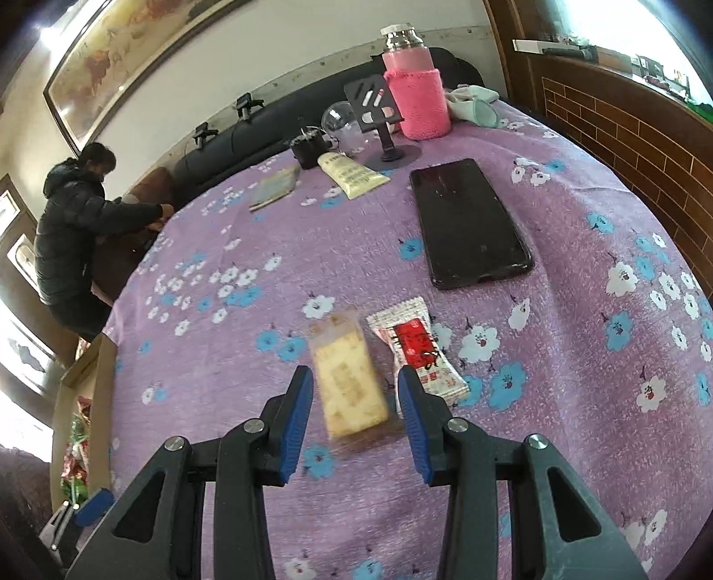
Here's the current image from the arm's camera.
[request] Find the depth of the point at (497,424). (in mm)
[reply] 118
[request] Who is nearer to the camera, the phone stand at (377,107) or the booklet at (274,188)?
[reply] phone stand
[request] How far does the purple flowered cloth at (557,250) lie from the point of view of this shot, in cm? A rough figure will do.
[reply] 16
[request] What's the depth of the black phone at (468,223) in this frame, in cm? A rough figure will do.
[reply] 20
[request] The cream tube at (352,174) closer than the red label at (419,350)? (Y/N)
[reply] N
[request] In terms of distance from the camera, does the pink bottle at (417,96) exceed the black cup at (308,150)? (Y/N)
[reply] N
